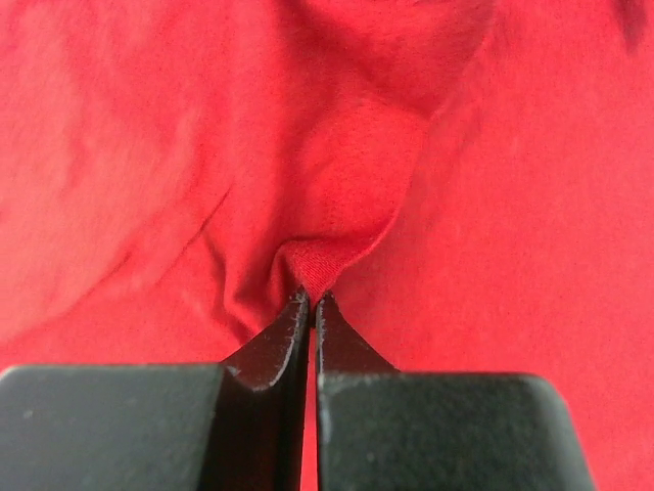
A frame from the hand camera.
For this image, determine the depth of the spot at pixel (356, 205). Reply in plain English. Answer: The distance between the lens and the spot at pixel (356, 205) is 15.1cm.
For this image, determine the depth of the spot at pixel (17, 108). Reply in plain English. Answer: The distance between the lens and the spot at pixel (17, 108) is 13.7cm.
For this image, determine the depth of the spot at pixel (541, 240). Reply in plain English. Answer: The distance between the lens and the spot at pixel (541, 240) is 15.4cm.
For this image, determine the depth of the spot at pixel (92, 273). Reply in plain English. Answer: The distance between the lens and the spot at pixel (92, 273) is 15.0cm.
